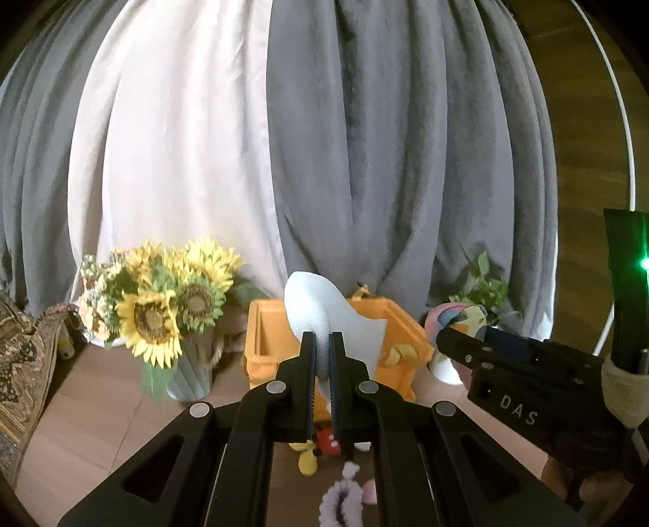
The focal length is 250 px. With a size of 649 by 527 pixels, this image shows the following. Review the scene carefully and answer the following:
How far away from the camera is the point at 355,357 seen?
0.427 feet

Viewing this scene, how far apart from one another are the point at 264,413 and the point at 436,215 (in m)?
0.471

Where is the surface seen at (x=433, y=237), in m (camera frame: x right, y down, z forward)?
(0.219, -0.075, 0.456)

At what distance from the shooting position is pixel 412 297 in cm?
51.4

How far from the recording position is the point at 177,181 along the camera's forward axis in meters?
0.378

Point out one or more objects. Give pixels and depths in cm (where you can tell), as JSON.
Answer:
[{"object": "pale blue-white cloth", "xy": [324, 312], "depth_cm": 14.0}, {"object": "grey vase", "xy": [190, 371], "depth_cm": 33.4}, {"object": "orange bin", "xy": [259, 328]}]

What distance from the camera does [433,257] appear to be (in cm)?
48.3

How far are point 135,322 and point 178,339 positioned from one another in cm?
6.1

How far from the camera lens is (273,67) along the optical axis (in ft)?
1.195

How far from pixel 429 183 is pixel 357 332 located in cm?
37.6

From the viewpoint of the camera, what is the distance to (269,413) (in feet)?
0.215

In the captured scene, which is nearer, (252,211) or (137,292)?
(137,292)

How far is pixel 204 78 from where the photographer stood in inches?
12.15

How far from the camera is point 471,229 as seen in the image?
1.528 feet

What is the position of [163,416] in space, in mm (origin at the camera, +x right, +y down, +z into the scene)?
(-267, 238, 307)

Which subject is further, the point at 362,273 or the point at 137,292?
the point at 362,273

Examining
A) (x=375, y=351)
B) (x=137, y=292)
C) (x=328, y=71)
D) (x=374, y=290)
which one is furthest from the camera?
(x=374, y=290)

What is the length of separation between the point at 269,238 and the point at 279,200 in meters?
0.083
